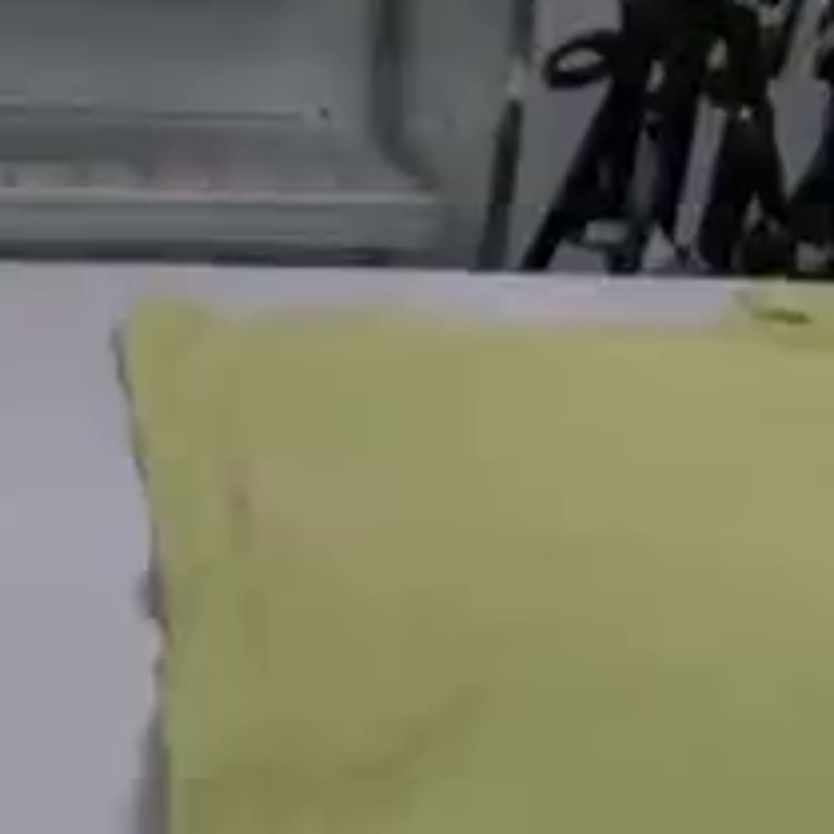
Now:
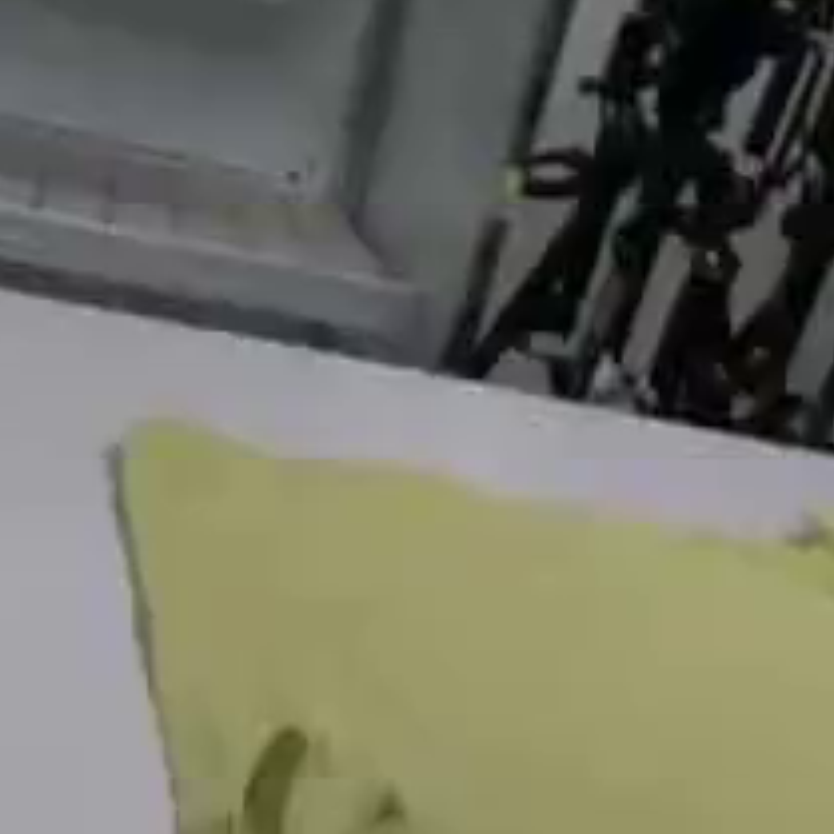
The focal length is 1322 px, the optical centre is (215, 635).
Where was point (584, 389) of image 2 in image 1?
[636, 265]
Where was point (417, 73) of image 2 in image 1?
out of view
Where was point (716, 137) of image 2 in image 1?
out of view
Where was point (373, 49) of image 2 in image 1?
out of view
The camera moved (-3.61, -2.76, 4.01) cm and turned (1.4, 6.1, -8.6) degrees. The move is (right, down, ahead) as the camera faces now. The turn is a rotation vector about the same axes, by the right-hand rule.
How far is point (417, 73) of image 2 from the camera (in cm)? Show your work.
Same point in image 1: out of view, so can't triangulate
Depth by eye ≈ 115.1 cm
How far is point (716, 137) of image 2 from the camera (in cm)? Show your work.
Same point in image 1: out of view, so can't triangulate
Depth by eye ≈ 111.4 cm
